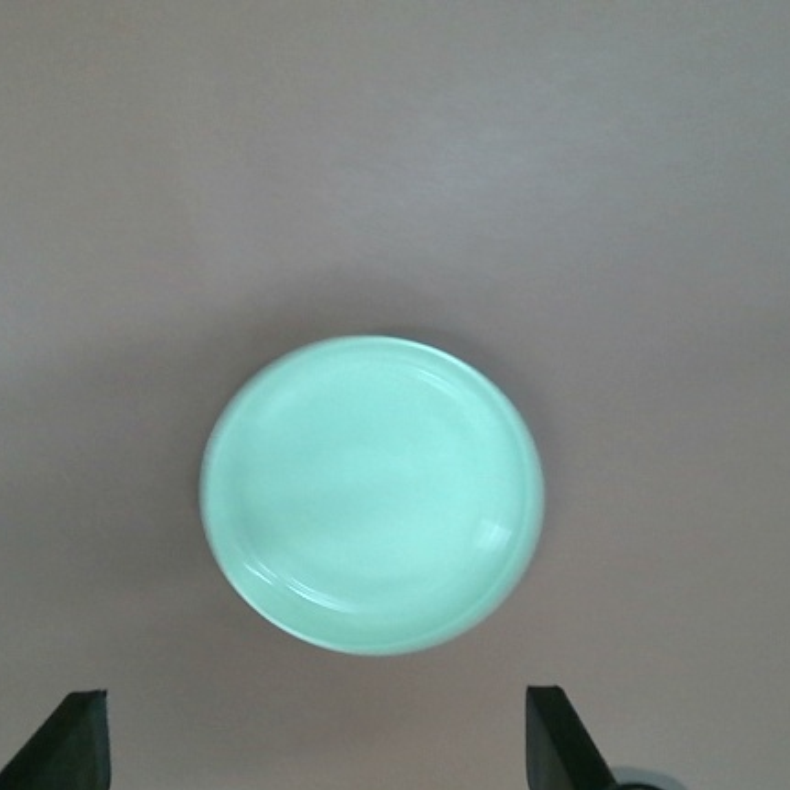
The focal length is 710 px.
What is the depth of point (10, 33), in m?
0.382
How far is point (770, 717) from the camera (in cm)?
48.7
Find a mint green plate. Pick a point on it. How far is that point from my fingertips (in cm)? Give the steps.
Where the fingertips would meet: at (317, 701), depth ≈ 16.4 cm
Mint green plate: at (373, 475), depth ≈ 44.4 cm
Ahead = object depth - fingertip depth = 44.4 - 16.4 = 28.0 cm
Right of the fingertips ≈ 1.6 cm
Down from the fingertips ≈ -3.9 cm
Distance = √(ahead² + right² + down²) = √(28.0² + 1.6² + (-3.9)²) = 28.3 cm
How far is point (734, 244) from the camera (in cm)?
40.5
